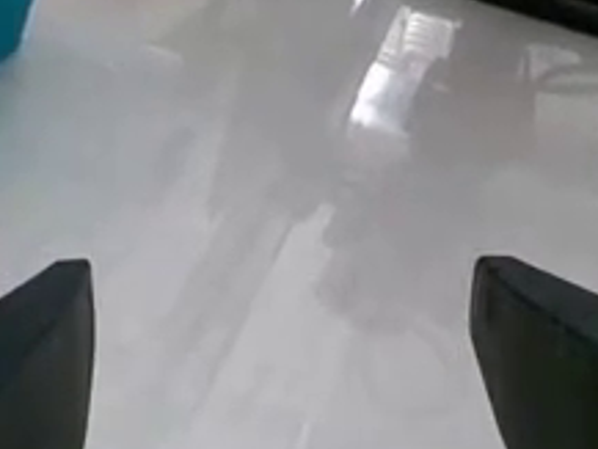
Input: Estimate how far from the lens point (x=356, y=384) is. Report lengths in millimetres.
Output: 313 mm or so.
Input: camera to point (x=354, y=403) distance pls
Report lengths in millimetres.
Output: It's 305 mm away.
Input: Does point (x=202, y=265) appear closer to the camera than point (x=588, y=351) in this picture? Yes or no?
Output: no
